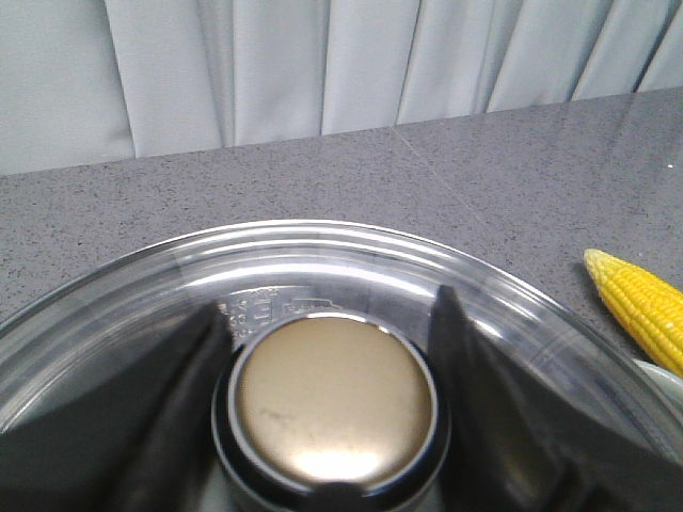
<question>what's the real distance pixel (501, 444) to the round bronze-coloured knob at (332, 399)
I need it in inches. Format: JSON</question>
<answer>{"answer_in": 1.2}</answer>
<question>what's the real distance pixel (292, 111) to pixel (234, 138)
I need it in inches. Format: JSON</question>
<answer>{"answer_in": 2.6}</answer>
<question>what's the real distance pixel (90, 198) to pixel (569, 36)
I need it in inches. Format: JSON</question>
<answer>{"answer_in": 21.6}</answer>
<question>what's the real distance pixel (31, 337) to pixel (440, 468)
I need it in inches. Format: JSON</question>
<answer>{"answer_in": 5.4}</answer>
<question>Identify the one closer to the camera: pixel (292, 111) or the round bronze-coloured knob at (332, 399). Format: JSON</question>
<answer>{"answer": "round bronze-coloured knob at (332, 399)"}</answer>
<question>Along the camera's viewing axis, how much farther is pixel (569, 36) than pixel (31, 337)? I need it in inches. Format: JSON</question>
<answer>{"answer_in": 17.8}</answer>
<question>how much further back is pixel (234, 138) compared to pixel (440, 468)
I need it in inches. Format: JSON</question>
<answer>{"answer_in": 17.3}</answer>
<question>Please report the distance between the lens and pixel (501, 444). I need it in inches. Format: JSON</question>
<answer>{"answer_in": 3.2}</answer>
